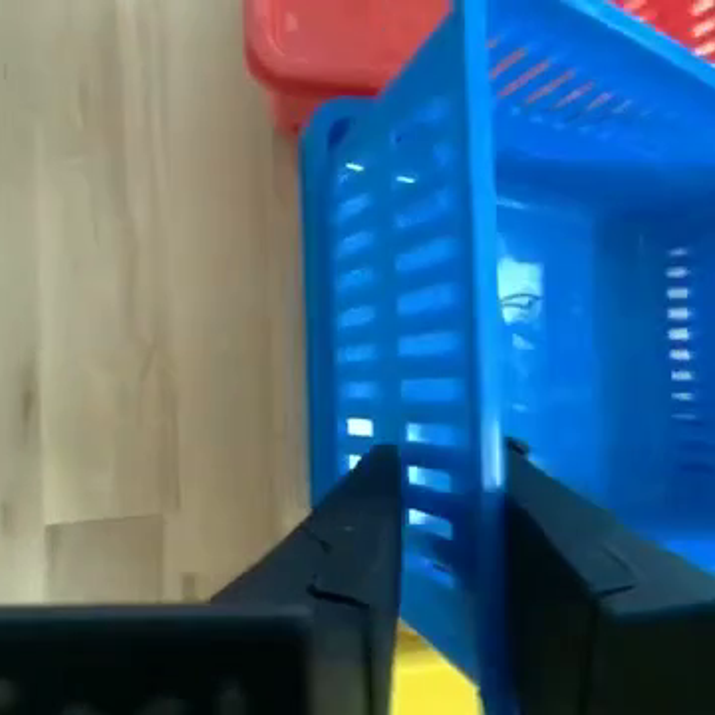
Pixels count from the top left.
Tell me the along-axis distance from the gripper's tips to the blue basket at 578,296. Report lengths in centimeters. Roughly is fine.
13
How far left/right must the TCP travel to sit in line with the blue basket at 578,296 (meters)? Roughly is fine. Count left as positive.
-0.06
